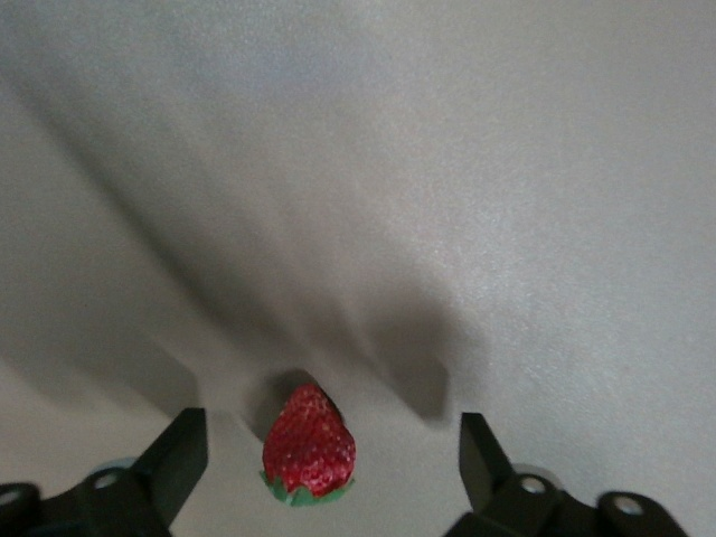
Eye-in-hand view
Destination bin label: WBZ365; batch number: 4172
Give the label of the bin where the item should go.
WBZ365
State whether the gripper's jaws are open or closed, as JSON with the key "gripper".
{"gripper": "open"}
What's the as-the-crow-flies distance from the spot at pixel [443, 54] to the red strawberry near [310, 446], in cm?
Estimated: 12.3 cm.
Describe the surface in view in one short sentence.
It is a plain, pale grey surface with soft shadows across it.
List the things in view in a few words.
a strawberry and two black gripper fingers
